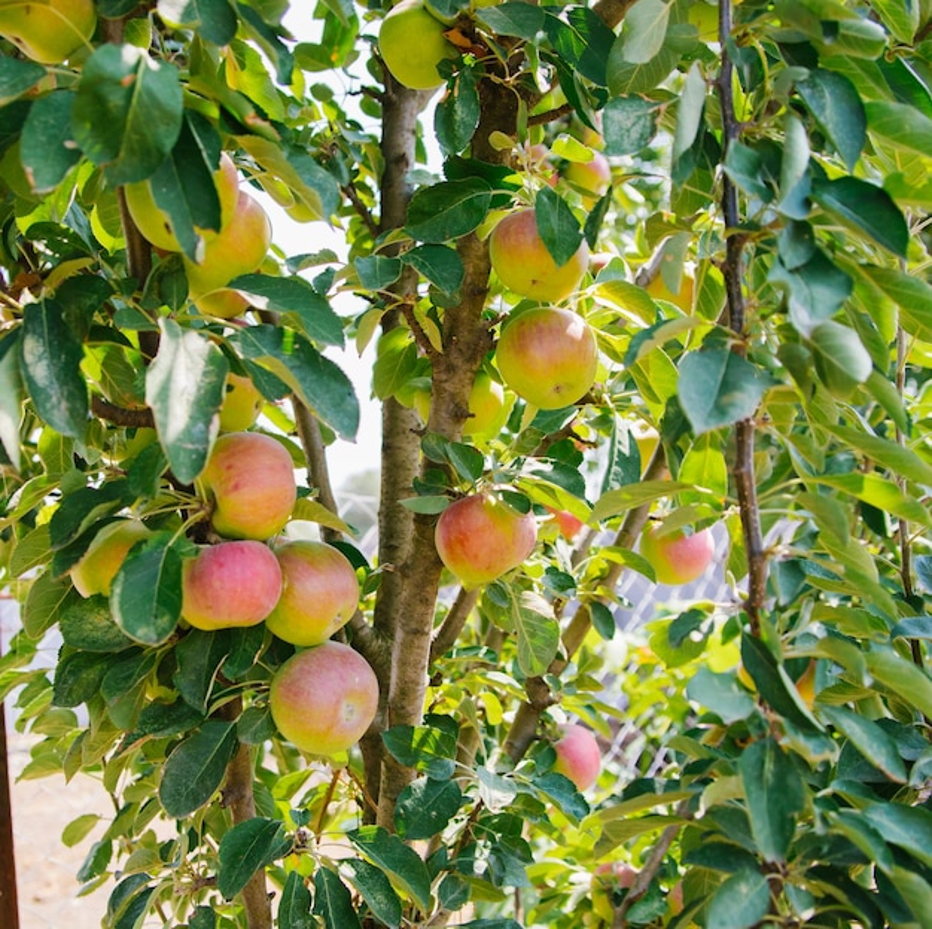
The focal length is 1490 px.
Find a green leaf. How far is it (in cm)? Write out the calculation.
Pixel: (186, 396)
Edge pixels: (185, 329), (186, 483)
Span in the image = √((186 − 185)² + (483 − 329)²) = 154 px
Actual span ≈ 8.2 cm
Distance = focal length × actual span ÷ span in the image = 1490 × 8.2 ÷ 154 = 79.3 cm
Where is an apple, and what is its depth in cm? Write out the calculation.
Pixel: (231, 252)
Edge pixels: (195, 304), (261, 206)
Span in the image = √((261 − 195)² + (304 − 206)²) = 118 px
Actual span ≈ 7.4 cm
Distance = focal length × actual span ÷ span in the image = 1490 × 7.4 ÷ 118 = 93.4 cm
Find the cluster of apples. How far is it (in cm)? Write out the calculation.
Pixel: (265, 590)
Edge pixels: (200, 477), (361, 736)
Span in the image = √((361 − 200)² + (736 − 477)²) = 305 px
Actual span ≈ 19.8 cm
Distance = focal length × actual span ÷ span in the image = 1490 × 19.8 ÷ 305 = 96.7 cm
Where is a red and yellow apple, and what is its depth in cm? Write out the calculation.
Pixel: (323, 698)
Edge pixels: (295, 746), (353, 649)
Span in the image = √((353 − 295)² + (746 − 649)²) = 113 px
Actual span ≈ 7.6 cm
Distance = focal length × actual span ÷ span in the image = 1490 × 7.6 ÷ 113 = 100.2 cm
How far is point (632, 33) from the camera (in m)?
0.860
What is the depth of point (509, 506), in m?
1.036
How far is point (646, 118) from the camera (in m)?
0.897
